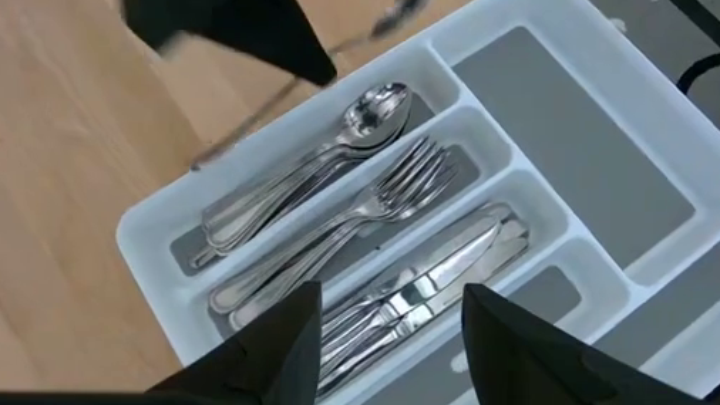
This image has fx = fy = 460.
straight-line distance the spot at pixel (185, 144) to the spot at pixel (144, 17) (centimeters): 24.8
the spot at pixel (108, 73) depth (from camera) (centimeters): 38.8
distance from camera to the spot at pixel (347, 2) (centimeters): 41.5
